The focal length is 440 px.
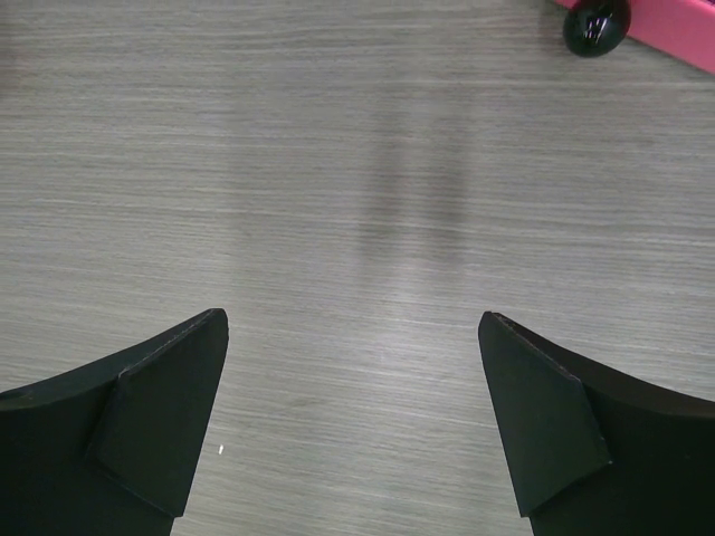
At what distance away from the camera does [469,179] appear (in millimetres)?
276

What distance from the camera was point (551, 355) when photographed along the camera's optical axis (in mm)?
101

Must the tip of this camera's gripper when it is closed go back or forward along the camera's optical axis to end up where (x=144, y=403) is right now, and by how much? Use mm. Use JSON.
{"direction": "back", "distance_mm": 57}

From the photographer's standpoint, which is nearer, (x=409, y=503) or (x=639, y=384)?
(x=639, y=384)

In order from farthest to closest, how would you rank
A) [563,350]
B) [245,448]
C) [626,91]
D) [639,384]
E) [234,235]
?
[245,448]
[234,235]
[626,91]
[563,350]
[639,384]

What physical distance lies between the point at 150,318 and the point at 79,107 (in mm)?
165

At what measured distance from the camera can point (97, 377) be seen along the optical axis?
0.084 m

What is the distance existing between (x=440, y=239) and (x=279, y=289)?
0.118 metres

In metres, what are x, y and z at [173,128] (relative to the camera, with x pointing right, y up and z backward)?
(-0.132, 0.098, -0.308)

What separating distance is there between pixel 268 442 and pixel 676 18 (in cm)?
36.0

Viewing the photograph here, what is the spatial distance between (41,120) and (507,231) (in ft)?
1.146

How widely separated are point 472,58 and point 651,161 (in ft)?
0.401

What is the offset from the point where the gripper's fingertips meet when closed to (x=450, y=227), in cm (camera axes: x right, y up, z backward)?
(6.2, 4.4, -13.4)

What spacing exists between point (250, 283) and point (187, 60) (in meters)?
0.160

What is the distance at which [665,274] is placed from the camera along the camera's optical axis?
26.3cm

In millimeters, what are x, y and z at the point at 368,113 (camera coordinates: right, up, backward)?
(6, 99, -281)

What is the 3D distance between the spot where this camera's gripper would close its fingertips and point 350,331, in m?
0.161

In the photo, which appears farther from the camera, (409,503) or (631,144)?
(409,503)

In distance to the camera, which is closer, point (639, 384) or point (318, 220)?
point (639, 384)

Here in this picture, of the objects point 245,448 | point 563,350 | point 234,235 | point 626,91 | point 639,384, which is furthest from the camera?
point 245,448

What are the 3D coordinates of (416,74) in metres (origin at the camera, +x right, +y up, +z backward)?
(0.035, 0.121, -0.271)

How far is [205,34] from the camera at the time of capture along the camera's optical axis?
29.3 cm

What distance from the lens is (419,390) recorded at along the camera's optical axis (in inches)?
12.04

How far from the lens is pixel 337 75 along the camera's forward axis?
281 mm

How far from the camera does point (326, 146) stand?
11.41 inches

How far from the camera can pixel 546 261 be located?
0.275 m

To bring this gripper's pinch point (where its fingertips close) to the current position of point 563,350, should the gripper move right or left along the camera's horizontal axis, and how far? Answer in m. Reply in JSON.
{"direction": "right", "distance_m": 0.052}
